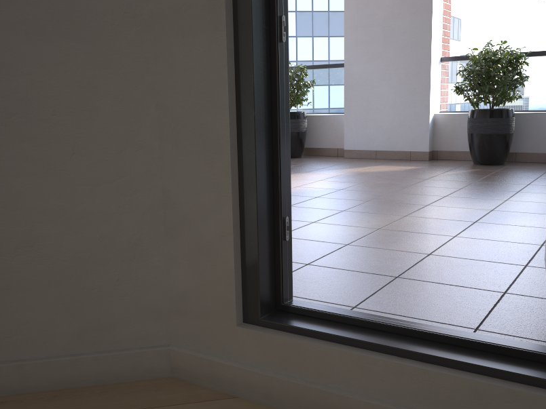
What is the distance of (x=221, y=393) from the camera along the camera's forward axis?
65.3 inches

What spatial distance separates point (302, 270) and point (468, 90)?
13.5 ft

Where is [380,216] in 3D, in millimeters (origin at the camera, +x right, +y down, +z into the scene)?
(640, 69, 3607)

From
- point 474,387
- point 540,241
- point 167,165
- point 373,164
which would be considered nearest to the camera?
point 474,387

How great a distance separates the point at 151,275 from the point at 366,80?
551 cm

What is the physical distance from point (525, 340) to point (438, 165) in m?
4.58

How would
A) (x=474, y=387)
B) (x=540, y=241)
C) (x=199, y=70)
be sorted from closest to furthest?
(x=474, y=387) → (x=199, y=70) → (x=540, y=241)

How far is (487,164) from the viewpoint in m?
6.02

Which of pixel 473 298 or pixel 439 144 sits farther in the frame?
pixel 439 144

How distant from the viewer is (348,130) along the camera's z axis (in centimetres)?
702

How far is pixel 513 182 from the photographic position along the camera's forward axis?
4.83 metres

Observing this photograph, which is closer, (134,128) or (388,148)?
(134,128)

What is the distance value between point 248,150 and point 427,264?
1294 millimetres

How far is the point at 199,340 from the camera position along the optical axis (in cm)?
170

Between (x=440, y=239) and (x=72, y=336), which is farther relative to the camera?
(x=440, y=239)

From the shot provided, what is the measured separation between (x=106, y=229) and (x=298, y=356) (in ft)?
2.08

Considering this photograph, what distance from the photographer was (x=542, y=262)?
8.37 ft

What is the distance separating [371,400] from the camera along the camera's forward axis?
142 centimetres

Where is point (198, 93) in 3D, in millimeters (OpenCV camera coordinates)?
(-193, -289, 1564)

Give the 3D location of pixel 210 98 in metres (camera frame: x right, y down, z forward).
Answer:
(-0.16, -0.27, 1.55)

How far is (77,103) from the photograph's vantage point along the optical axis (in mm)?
1596

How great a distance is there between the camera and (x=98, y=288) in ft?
5.54

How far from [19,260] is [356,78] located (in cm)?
571
